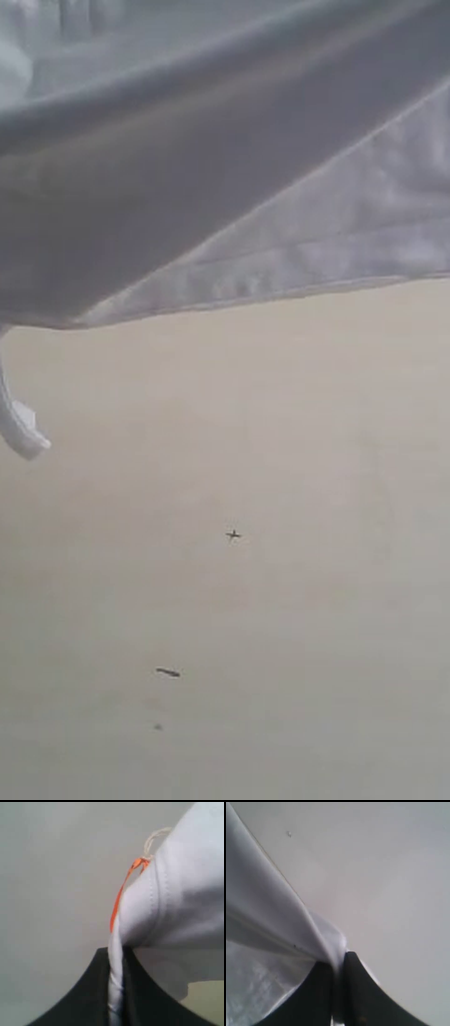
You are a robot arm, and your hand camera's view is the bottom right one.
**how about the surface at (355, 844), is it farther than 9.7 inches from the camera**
yes

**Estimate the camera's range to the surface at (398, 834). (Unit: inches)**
16.5 inches

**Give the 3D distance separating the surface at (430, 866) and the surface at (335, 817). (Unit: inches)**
8.8 inches

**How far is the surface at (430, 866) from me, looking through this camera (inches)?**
16.1 inches

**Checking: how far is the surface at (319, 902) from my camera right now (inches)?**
25.1 inches

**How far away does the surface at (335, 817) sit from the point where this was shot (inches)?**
19.2 inches

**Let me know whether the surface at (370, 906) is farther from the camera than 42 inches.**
no

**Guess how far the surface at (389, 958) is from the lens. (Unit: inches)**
21.8 inches

